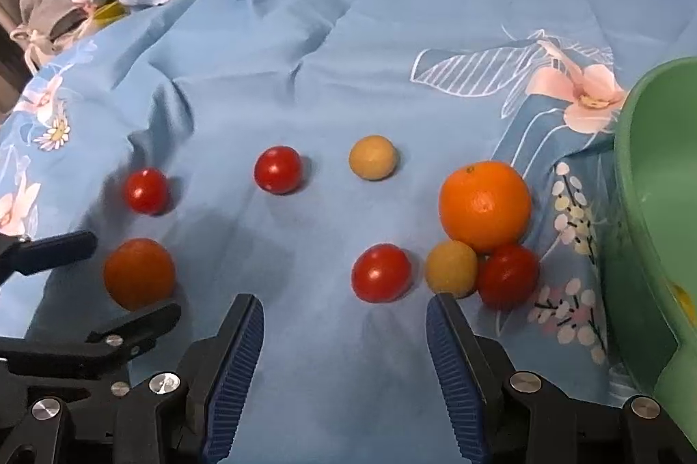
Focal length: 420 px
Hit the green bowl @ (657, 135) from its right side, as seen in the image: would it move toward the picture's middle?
yes
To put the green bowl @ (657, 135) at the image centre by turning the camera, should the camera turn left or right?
right
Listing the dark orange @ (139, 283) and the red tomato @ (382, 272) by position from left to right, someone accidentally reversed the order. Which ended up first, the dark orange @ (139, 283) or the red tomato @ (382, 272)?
the red tomato
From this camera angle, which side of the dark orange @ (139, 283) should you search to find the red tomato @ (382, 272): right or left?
right
